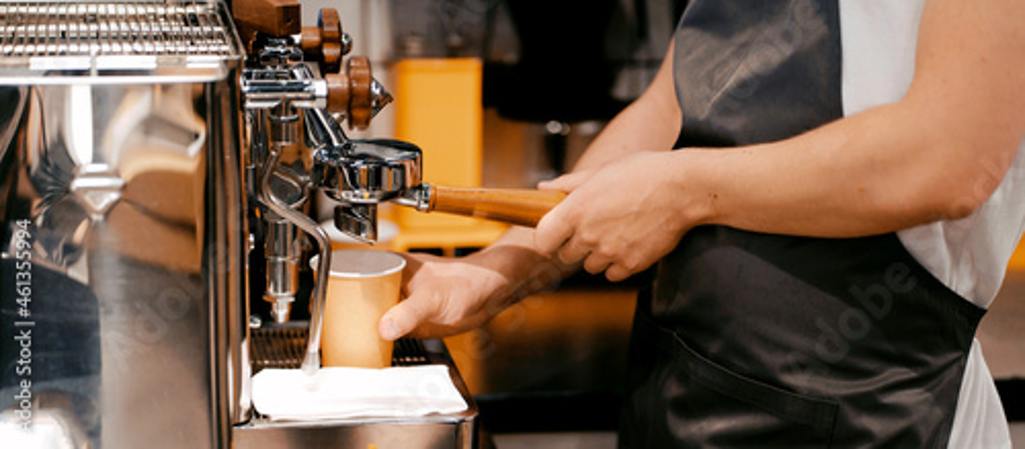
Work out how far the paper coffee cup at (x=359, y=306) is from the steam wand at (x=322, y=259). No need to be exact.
0.1 meters
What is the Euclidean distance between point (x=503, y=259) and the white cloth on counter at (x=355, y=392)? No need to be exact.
0.2 meters
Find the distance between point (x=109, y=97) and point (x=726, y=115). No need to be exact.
0.5 meters
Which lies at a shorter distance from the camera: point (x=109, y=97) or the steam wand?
Point (x=109, y=97)
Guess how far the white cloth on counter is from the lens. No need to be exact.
1.2 meters
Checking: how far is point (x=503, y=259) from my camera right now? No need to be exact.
1.3 meters
